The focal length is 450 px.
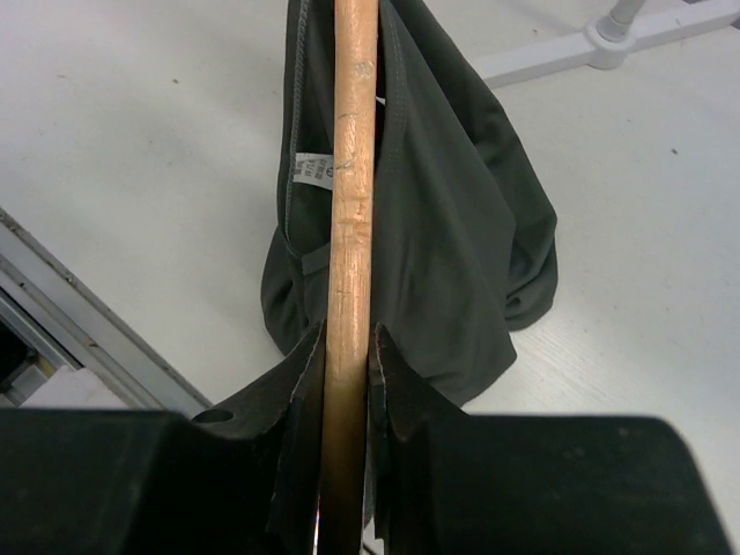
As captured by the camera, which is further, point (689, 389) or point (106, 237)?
point (106, 237)

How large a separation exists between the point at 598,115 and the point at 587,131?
0.088 feet

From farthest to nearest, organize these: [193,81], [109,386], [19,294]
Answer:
[193,81]
[19,294]
[109,386]

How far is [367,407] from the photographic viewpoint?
115mm

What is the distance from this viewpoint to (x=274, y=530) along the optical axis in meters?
0.069

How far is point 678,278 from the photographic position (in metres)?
0.417

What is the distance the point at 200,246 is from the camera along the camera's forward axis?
0.410 metres

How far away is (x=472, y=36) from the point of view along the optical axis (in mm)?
517

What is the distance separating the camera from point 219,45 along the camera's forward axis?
49.7 centimetres

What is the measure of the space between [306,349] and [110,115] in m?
0.463

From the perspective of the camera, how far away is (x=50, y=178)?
42.9cm

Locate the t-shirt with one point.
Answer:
(451, 231)

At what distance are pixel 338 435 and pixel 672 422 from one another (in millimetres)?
373

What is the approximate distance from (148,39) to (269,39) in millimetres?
134

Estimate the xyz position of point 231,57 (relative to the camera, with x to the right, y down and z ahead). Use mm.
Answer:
(-152, -249, 492)

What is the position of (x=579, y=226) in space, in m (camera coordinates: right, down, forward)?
(0.201, -0.056, 0.433)

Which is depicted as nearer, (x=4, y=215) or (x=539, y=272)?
(x=539, y=272)

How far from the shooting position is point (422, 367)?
310 mm
